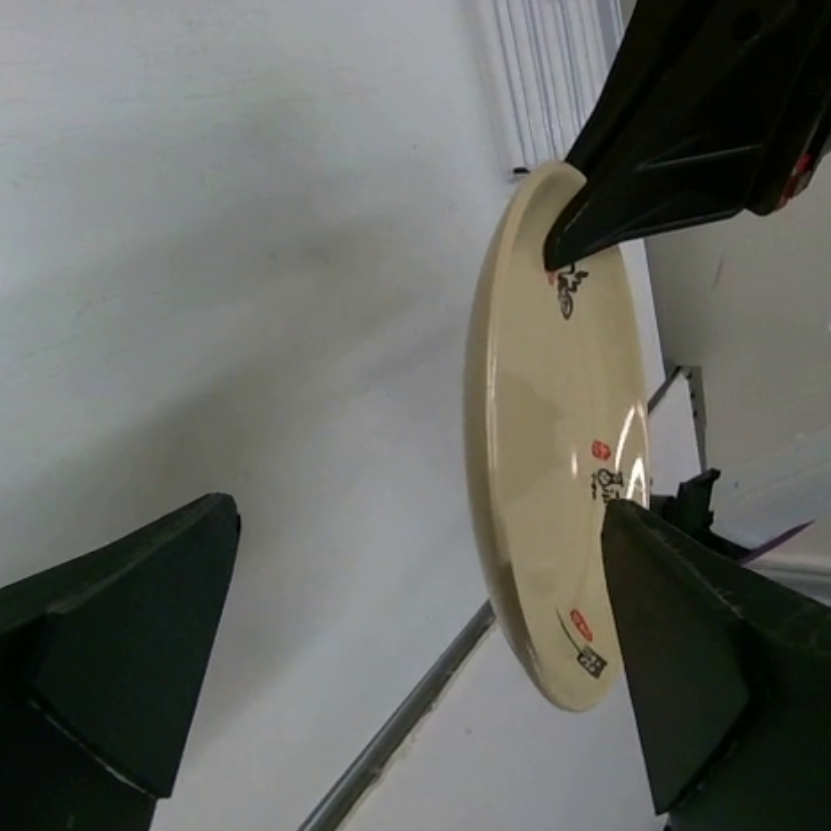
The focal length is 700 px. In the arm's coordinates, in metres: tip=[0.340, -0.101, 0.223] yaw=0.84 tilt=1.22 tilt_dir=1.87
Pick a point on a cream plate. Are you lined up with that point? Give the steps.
Cream plate: pixel (543, 445)
Spot straight below the gripper: (415, 512)
Offset right in the image ≈ 0.070 m
Offset up in the image ≈ 0.016 m
Image right, in the arm's axes = (cos(yaw), sin(yaw)) = (cos(0.84), sin(0.84)) = (0.667, 0.745)
Image up, in the arm's axes = (-sin(yaw), cos(yaw)) = (-0.745, 0.667)
Move = offset right × image right + offset up × image up = 0.070 × (0.667, 0.745) + 0.016 × (-0.745, 0.667) = (0.035, 0.063) m
Goal = tip + move = (0.340, -0.101) + (0.035, 0.063) = (0.375, -0.038) m
Length of the move = √(0.035² + 0.063²) = 0.072 m
Lined up (within 0.02 m)? 0.072 ≥ 0.02, so no
